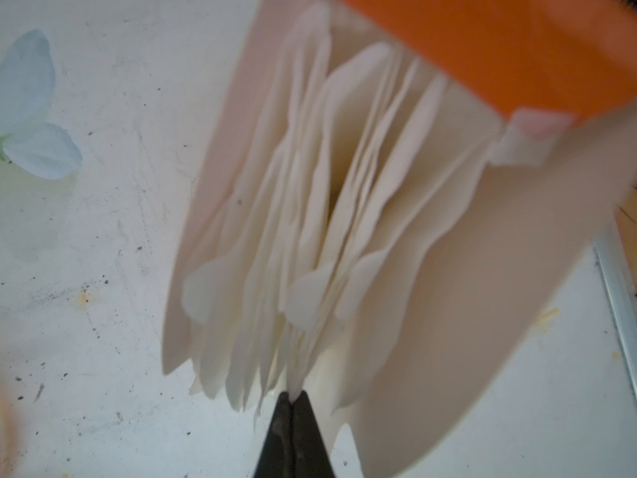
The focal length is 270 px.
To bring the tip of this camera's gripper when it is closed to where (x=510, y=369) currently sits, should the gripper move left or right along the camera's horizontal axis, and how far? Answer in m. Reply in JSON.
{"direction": "right", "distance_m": 0.132}

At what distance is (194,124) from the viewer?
0.159 m

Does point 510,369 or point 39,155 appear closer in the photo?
point 39,155

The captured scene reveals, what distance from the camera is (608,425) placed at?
188mm

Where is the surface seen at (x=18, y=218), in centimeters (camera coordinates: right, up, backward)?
(-18.0, 1.2, -14.3)

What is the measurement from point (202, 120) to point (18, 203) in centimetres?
11.9

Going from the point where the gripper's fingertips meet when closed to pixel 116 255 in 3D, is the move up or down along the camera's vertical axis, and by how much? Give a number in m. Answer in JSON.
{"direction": "up", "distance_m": 0.046}

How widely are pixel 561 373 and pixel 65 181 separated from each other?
0.330 m

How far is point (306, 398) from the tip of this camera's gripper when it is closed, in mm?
13

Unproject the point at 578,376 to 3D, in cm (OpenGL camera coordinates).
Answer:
(16.7, -8.3, -18.6)

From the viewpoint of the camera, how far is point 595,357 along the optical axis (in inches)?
7.41

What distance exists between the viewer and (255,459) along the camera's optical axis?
0.156m

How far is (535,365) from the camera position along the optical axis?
7.19 inches

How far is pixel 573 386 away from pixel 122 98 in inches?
12.98

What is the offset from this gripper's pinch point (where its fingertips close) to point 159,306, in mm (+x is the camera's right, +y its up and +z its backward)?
(-87, 17, -61)

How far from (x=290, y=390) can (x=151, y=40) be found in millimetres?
196

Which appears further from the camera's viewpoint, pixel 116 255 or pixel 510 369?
pixel 510 369

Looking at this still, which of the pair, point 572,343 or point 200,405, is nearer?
point 200,405

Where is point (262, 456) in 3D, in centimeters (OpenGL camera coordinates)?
(-1.3, -4.8, -6.0)

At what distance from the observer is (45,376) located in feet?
0.466

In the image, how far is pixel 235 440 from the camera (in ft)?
0.509

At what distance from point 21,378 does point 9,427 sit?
2.9cm

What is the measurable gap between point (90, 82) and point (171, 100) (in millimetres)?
48

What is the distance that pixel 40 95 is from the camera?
0.148 meters

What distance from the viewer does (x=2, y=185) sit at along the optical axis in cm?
14.3
